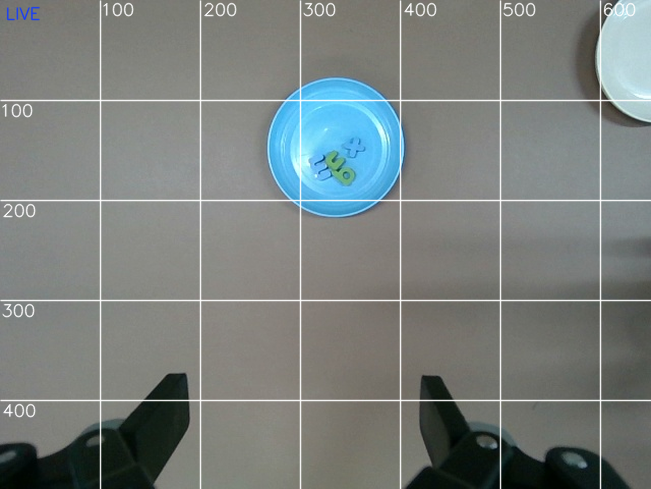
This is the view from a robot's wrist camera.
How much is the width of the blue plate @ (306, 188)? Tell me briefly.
Edge to edge, the blue plate @ (306, 188) spans 20.1 cm.
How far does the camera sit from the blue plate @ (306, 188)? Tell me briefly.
From the lens, the blue plate @ (306, 188) is about 59.8 cm away.
